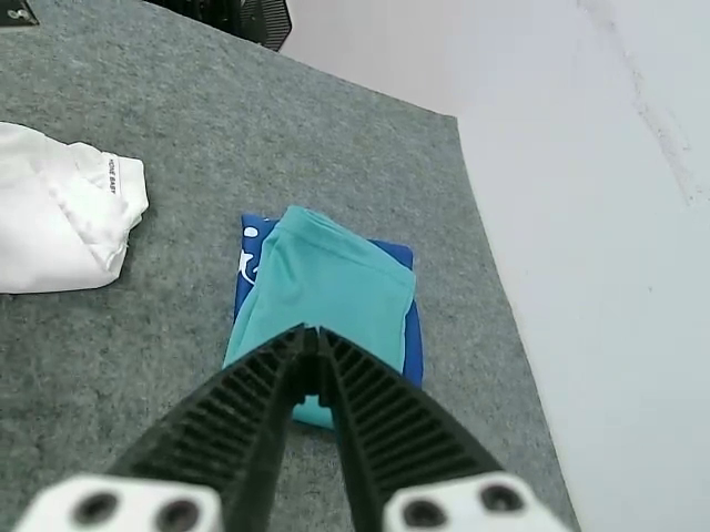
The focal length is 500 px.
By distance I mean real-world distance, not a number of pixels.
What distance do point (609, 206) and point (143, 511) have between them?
1.850 feet

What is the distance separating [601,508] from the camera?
50.8 centimetres

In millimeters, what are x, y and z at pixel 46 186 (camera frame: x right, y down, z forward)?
(-208, -50, 348)

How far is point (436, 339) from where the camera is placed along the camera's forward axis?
52.1 cm

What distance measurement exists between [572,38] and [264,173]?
0.397 metres

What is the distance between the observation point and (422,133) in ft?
2.223

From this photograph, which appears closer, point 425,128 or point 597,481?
point 597,481

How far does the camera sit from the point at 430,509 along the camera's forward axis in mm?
78

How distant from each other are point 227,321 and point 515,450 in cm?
32.0

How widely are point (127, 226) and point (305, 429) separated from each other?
0.670ft

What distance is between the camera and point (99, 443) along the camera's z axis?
1.029ft

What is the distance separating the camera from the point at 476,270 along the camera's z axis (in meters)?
0.610

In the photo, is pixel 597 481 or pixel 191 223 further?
pixel 597 481

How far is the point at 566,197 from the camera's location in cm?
57.9

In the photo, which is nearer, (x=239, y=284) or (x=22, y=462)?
(x=22, y=462)

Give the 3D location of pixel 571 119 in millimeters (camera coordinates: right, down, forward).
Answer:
(257, -162, 583)

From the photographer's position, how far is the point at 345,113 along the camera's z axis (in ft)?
1.989
